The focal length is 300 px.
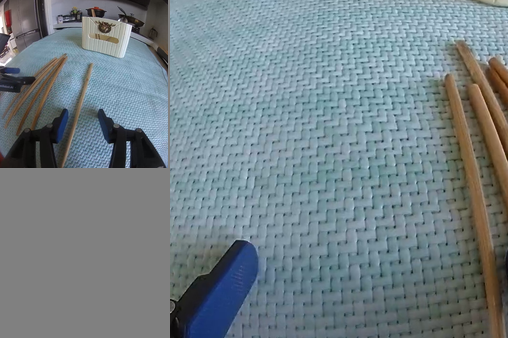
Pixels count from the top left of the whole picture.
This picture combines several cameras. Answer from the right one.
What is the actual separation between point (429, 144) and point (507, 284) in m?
0.072

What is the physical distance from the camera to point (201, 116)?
0.530ft

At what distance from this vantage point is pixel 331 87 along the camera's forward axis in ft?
0.522

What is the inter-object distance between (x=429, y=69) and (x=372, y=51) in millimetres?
36

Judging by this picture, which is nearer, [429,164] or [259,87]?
[429,164]

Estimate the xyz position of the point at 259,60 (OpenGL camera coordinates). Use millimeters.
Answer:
(-53, 70, -180)

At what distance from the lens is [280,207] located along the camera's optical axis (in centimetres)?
12.8

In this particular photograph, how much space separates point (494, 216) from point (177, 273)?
144mm

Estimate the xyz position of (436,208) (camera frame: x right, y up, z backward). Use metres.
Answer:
(0.040, -0.017, -0.118)

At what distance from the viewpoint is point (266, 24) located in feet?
0.666

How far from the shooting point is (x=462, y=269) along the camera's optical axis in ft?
0.340

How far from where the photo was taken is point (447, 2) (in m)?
0.195

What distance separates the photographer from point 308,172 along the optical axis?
13.5cm

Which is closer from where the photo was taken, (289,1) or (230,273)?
(230,273)

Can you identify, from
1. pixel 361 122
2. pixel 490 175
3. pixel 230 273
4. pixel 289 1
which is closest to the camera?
pixel 230 273

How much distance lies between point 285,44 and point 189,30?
10.9 centimetres

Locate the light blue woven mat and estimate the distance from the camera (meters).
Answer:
(285, 129), 0.148 meters

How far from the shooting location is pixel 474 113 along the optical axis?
0.139 meters
